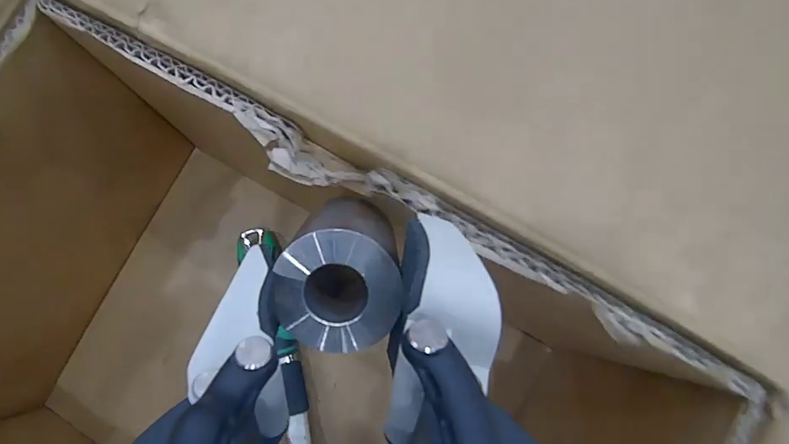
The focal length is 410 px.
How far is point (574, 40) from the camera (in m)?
0.114
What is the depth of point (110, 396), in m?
0.281
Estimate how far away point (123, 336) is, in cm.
28.5
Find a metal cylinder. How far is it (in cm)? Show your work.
Location: (336, 287)
Edge pixels: (274, 275), (400, 275)
Size in the image = 400 − 274 = 126 px
Physical size ≈ 3.3 cm
Depth = focal length × physical size / size in the image = 410 × 3.3 / 126 = 10.7 cm
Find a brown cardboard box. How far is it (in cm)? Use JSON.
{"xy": [550, 22], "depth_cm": 11.5}
